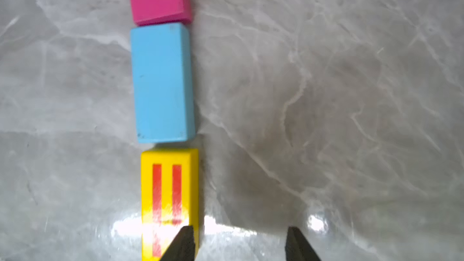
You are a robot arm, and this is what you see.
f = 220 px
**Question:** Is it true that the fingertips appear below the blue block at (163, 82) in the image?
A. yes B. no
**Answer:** A.

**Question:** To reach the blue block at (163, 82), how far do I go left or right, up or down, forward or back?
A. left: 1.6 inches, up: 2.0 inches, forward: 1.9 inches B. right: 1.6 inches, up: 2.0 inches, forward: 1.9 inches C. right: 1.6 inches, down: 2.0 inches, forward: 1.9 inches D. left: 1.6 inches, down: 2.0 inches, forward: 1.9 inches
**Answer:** A.

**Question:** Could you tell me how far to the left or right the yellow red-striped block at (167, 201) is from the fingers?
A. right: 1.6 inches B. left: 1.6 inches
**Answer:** B.

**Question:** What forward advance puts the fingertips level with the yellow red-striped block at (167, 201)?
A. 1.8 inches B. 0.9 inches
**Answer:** B.

